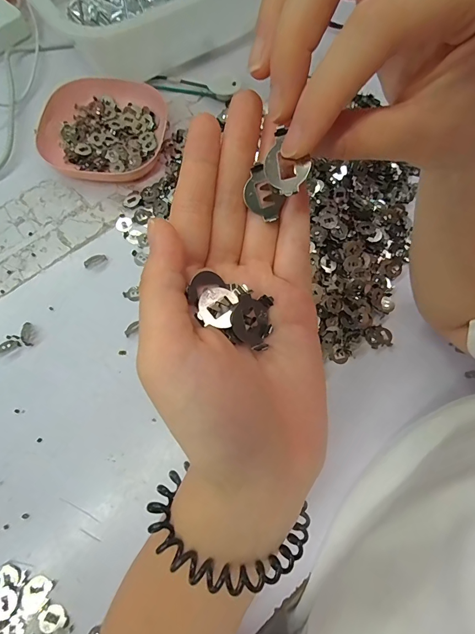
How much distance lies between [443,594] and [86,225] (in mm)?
406

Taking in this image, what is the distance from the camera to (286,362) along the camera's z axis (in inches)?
5.44

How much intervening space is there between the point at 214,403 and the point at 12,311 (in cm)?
32.2

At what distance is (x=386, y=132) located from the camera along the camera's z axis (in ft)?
0.405

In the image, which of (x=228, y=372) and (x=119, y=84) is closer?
(x=228, y=372)

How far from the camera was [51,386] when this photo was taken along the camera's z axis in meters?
0.330

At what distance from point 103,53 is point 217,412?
1.545ft

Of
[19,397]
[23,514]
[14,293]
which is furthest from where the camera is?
[14,293]

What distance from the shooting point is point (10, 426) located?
313 millimetres

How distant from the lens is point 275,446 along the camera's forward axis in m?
0.119

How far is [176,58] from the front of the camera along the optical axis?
17.43 inches

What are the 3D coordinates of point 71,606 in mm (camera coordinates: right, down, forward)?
(-126, 220, 273)

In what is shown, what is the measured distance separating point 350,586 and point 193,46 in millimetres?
545

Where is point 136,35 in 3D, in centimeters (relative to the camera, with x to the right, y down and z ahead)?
(-11.2, -31.3, 40.0)

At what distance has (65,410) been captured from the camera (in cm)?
32.4

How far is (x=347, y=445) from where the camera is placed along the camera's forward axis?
32.7 cm

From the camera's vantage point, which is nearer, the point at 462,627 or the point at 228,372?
the point at 228,372

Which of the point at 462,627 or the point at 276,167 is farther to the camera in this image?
the point at 462,627

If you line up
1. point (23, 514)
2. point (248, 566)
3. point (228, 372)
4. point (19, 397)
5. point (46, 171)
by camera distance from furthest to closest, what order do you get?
point (46, 171) > point (19, 397) > point (23, 514) > point (248, 566) > point (228, 372)

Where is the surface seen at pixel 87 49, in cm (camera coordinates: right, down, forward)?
(-16.8, -30.0, 40.4)

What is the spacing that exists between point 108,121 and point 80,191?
0.324ft

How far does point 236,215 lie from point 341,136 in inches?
1.88

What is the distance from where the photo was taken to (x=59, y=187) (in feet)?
1.307
